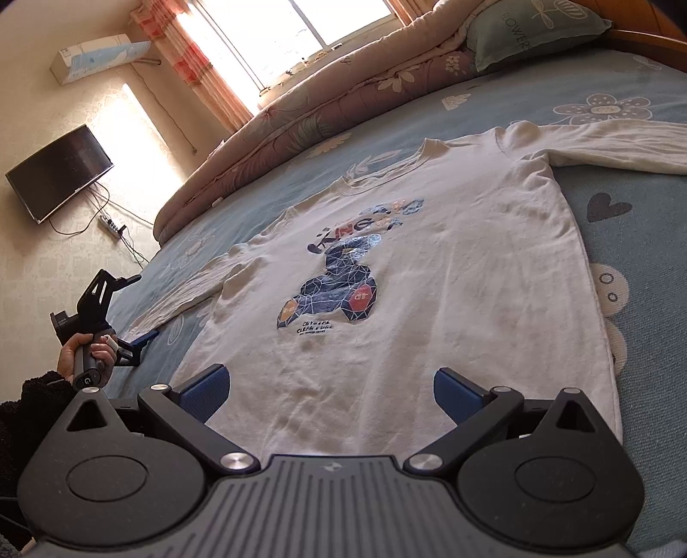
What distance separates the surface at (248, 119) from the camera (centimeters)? roughly 237.4cm
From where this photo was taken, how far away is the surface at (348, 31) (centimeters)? roughly 193.0cm
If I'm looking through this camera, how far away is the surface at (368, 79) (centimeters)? roughly 84.6cm
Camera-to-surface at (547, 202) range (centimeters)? roughly 20.6cm
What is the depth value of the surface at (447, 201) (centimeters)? roughly 29.5cm
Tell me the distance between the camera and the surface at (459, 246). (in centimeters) roughly 24.2cm
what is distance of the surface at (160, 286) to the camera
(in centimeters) roughly 76.8cm
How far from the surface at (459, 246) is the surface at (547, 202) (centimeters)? roughly 8.5cm
